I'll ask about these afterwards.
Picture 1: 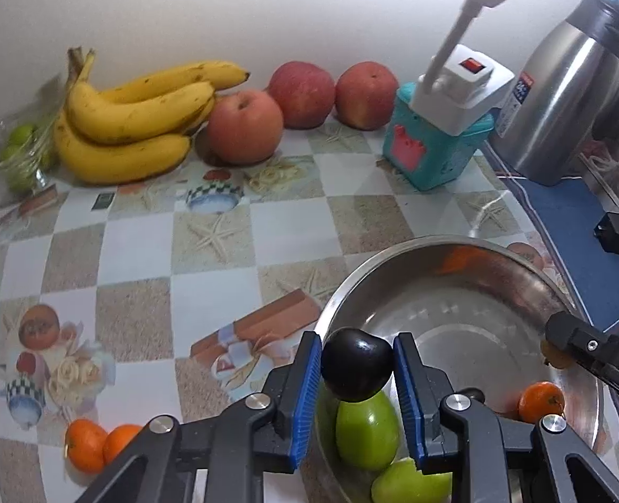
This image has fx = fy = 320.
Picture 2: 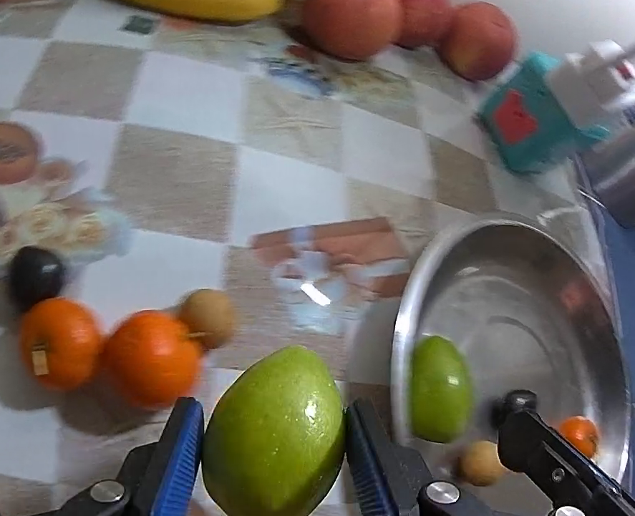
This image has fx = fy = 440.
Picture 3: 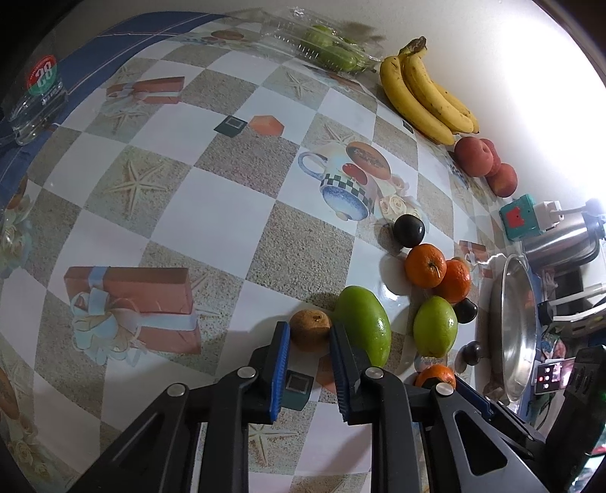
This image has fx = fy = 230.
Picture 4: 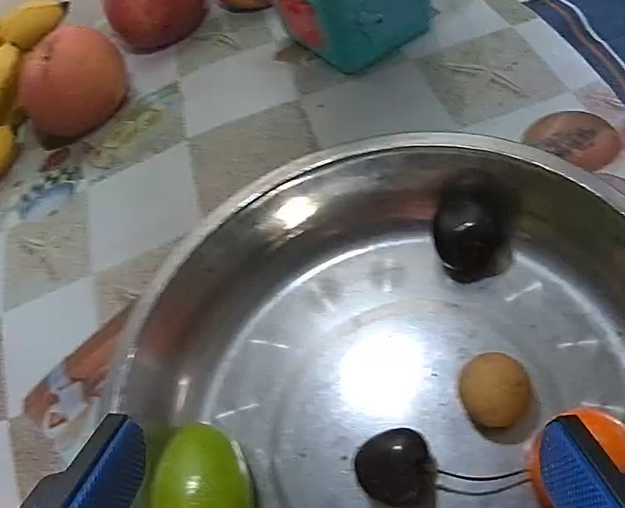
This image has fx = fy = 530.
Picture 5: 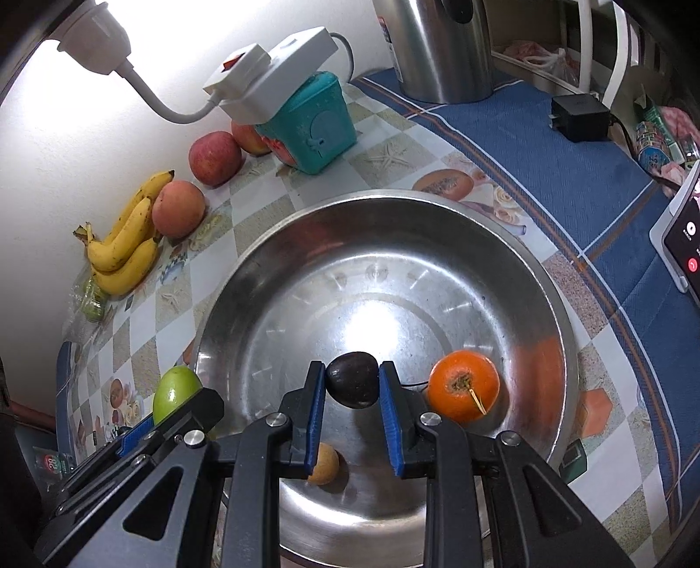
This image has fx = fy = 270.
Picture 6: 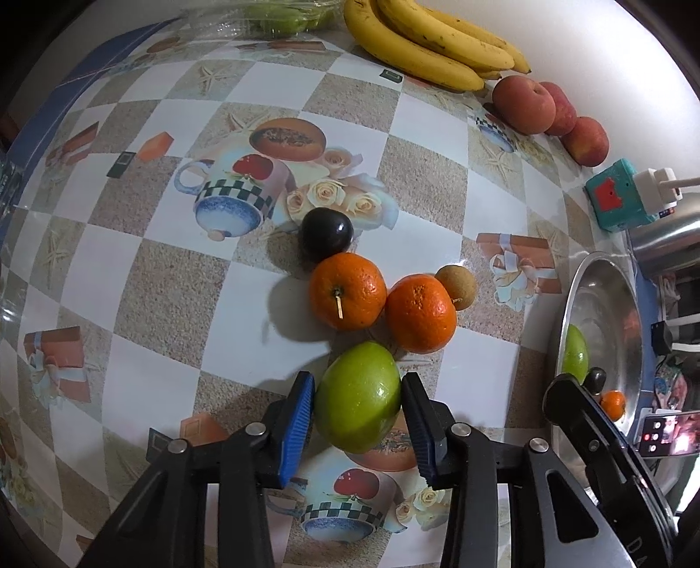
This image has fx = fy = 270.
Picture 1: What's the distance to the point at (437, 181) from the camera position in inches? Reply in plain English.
The depth of the point at (437, 181) is 11.6 inches.
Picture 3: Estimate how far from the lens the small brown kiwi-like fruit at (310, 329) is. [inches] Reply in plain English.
Looking through the camera, the small brown kiwi-like fruit at (310, 329) is about 4.8 inches away.
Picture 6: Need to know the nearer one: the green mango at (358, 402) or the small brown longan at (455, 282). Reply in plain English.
Of the green mango at (358, 402) and the small brown longan at (455, 282), nearest the camera position is the green mango.
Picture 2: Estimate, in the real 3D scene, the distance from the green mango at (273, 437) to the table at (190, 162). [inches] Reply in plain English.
The estimated distance from the table at (190, 162) to the green mango at (273, 437) is 6.5 inches.
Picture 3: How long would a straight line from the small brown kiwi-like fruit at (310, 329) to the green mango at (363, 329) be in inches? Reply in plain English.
The green mango at (363, 329) lies at a distance from the small brown kiwi-like fruit at (310, 329) of about 1.2 inches.
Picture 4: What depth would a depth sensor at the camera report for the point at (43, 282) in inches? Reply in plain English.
The point at (43, 282) appears at a camera distance of 10.4 inches.
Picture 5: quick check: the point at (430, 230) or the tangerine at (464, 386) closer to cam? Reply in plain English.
Comparing the point at (430, 230) with the tangerine at (464, 386), the nearer to the camera is the tangerine at (464, 386).
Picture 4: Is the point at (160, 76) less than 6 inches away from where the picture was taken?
no
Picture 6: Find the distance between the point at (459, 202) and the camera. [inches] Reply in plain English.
The point at (459, 202) lies at roughly 6.7 inches from the camera.
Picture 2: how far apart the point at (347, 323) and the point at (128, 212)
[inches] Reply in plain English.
Measured point to point, the point at (347, 323) and the point at (128, 212) are 4.9 inches apart.
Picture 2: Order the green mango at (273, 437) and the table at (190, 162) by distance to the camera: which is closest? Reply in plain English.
Out of the green mango at (273, 437) and the table at (190, 162), closest to the camera is the green mango.
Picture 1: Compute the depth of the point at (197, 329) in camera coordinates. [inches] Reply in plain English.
The camera sees the point at (197, 329) at a depth of 8.2 inches.
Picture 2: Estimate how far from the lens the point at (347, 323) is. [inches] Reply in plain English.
The depth of the point at (347, 323) is 8.9 inches.
